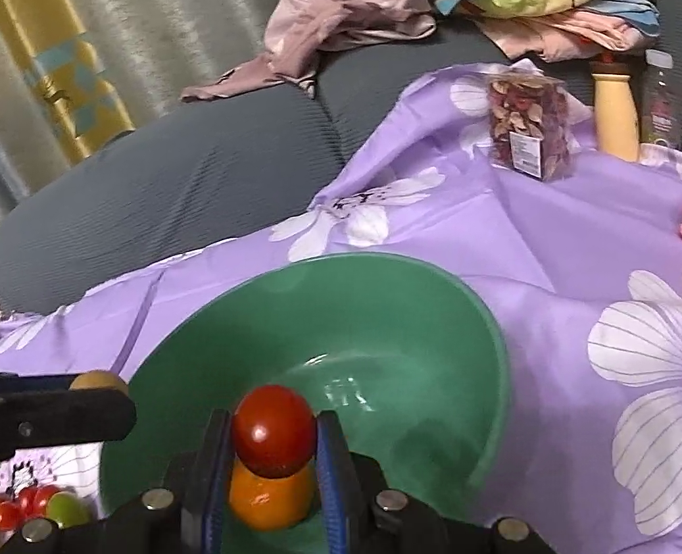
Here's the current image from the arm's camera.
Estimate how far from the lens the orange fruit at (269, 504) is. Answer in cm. 16.9
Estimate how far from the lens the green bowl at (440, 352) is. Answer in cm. 22.1
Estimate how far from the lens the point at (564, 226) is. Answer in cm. 34.7
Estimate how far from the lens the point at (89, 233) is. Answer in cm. 58.8
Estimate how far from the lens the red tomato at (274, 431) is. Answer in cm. 10.3
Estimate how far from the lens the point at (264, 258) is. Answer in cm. 45.5
